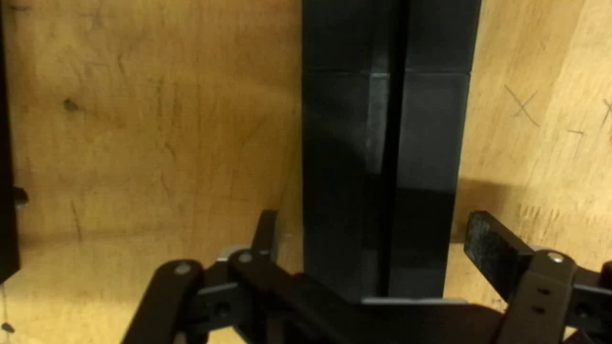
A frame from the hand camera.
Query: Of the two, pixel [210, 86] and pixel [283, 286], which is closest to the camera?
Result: pixel [283, 286]
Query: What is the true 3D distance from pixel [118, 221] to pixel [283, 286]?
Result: 0.102 meters
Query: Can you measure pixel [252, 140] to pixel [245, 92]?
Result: 0.020 meters
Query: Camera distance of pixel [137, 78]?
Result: 0.140 meters
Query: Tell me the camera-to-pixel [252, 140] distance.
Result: 0.149 meters
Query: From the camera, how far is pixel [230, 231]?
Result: 0.161 meters
